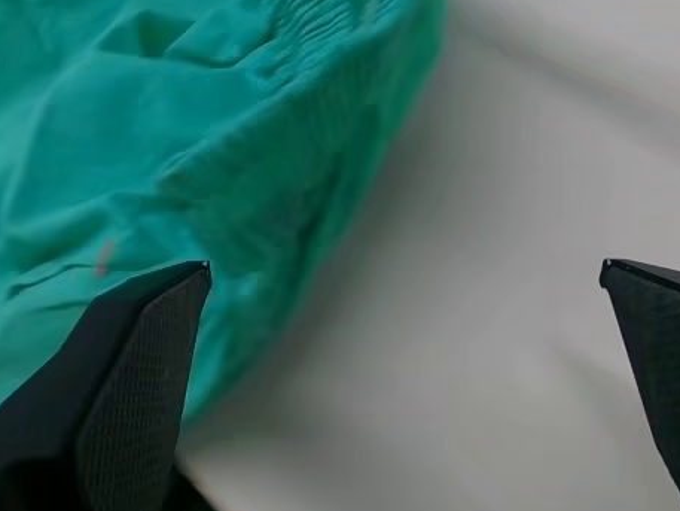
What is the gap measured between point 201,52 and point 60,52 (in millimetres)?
65

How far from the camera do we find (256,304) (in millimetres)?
131

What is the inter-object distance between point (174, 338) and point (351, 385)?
0.232 ft

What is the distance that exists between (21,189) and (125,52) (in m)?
0.05

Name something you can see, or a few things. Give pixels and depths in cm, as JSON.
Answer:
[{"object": "shorts", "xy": [101, 61], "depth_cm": 16.3}]

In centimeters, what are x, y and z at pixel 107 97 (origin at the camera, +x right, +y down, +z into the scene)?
(-6.5, -4.4, 16.2)

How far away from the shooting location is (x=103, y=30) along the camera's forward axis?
0.586ft

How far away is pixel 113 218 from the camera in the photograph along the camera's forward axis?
0.484ft

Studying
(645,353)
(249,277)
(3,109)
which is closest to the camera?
(645,353)

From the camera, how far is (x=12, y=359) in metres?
0.15

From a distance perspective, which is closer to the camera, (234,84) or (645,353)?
(645,353)

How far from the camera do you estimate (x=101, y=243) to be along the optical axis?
5.83 inches

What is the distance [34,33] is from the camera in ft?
0.64

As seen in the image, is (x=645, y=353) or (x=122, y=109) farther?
(x=122, y=109)

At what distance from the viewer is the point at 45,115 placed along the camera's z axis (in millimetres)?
165

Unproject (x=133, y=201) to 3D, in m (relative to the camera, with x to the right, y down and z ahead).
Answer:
(-0.051, -0.013, 0.145)

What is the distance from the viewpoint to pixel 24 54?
0.19m

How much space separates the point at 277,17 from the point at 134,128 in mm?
50
